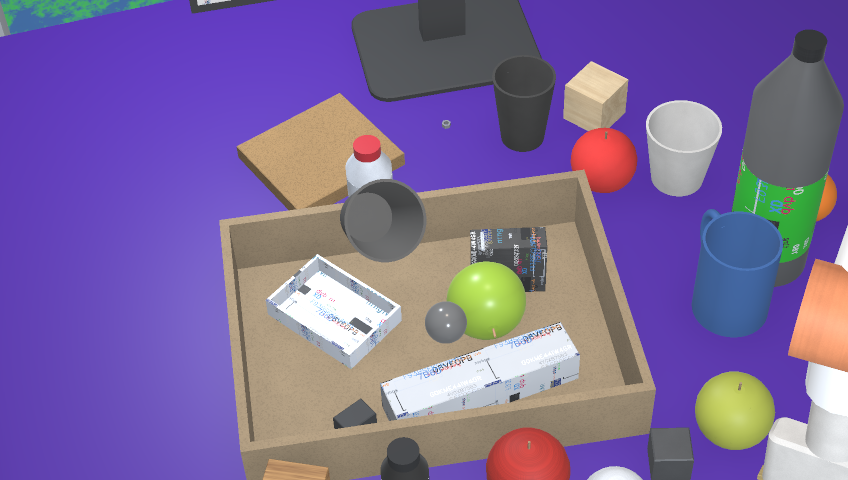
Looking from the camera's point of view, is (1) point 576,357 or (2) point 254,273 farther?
(2) point 254,273

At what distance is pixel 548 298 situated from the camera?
5.214 feet

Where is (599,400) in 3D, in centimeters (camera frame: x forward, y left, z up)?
(141.6, -16.8, -15.4)

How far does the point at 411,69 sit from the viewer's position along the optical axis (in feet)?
6.004

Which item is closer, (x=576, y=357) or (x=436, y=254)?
(x=576, y=357)

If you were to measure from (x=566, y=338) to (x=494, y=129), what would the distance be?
36.1cm

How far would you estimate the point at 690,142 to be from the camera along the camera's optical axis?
1700mm

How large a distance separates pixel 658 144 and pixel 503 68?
208 millimetres

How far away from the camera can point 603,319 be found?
156.8 centimetres

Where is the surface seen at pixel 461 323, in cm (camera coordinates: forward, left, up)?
(148.1, -3.8, -8.4)

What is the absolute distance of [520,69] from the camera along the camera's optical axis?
1721 mm

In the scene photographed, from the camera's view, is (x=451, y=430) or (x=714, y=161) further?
(x=714, y=161)

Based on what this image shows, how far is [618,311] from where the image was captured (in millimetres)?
1492

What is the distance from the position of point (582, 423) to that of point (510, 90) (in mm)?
465

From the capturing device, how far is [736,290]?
1.493 m

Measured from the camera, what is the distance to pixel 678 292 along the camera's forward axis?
5.225 ft

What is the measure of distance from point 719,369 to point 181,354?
1.843 feet
